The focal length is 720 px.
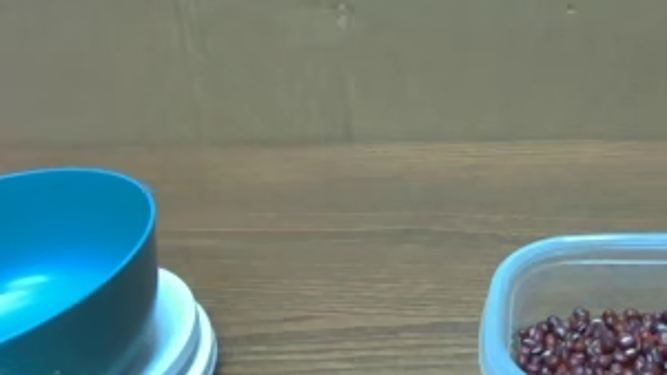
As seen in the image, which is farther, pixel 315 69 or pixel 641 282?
pixel 315 69

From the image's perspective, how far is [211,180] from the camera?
620mm

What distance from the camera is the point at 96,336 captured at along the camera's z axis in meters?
0.308

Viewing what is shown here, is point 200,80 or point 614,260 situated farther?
point 200,80

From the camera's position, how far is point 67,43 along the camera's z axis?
0.693m

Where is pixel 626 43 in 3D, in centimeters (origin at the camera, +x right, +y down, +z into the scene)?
(23.6, -11.6, 55.2)

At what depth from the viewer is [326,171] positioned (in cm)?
60.7

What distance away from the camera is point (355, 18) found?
606 mm

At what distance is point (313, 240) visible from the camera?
20.04 inches

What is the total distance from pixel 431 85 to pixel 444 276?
0.221 m

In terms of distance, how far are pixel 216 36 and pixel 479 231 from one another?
0.307 m

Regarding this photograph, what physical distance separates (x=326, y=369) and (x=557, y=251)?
14.0 cm

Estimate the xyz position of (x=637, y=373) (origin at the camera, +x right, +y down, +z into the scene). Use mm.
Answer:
(122, 75, 279)

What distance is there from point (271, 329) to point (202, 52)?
31.9 cm

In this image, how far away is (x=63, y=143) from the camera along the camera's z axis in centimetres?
74.5

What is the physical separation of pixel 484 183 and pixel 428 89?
10.8cm

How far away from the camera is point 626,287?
327 millimetres

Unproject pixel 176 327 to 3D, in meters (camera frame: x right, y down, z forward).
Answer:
(-0.078, 0.071, 0.380)

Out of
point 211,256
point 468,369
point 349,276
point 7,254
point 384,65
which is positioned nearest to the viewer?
point 468,369

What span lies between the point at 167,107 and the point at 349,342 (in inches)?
14.50

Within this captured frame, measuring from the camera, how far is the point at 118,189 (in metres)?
0.390

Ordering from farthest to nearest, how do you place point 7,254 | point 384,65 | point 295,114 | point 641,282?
point 295,114
point 384,65
point 7,254
point 641,282
